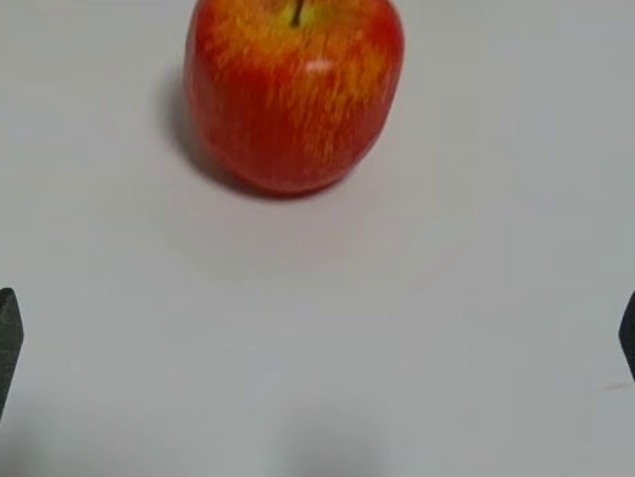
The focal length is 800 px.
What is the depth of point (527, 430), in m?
0.263
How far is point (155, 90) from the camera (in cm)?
33.8
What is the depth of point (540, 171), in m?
0.338
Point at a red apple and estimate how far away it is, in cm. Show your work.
Pixel: (294, 67)
Edge pixels: (186, 46), (394, 98)
Size in the image = √((394 − 186)² + (98 − 46)²) = 214 px
True size ≈ 7.4 cm
Depth = focal length × true size / size in the image = 800 × 7.4 / 214 = 27.7 cm
